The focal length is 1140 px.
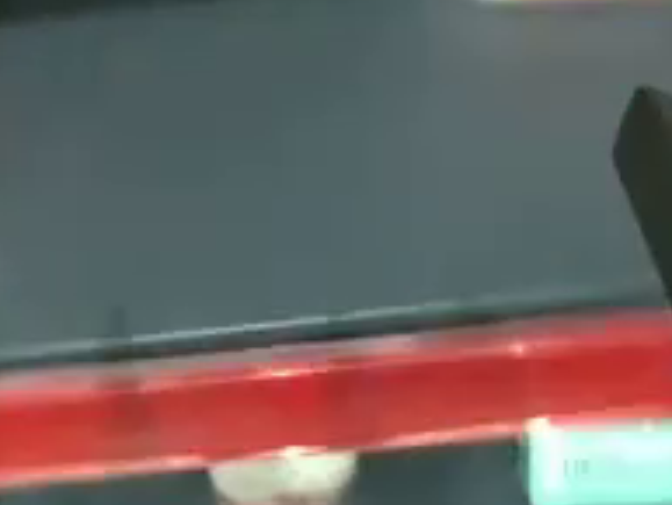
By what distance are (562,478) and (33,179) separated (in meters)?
0.450

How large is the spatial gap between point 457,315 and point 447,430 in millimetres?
39

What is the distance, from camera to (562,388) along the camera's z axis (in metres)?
0.377

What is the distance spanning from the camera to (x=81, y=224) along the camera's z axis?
0.382 m

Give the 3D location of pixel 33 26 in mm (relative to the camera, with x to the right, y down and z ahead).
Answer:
(-115, -86, 425)

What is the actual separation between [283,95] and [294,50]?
21 mm

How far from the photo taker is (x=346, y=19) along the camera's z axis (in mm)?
428

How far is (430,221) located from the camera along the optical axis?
38.5 cm

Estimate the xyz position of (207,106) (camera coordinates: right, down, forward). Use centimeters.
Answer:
(-4.6, -5.1, 40.7)

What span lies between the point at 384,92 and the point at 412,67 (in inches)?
0.58

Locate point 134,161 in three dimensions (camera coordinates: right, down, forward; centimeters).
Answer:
(-7.0, -3.1, 39.6)

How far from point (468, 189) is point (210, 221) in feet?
0.277

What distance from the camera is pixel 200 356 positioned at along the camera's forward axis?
0.360 metres

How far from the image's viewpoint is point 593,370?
37.4cm

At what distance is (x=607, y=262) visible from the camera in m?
0.378

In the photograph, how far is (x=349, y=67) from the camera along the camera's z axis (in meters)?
0.417

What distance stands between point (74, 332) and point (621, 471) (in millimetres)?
460

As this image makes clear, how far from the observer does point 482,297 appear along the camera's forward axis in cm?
37.1
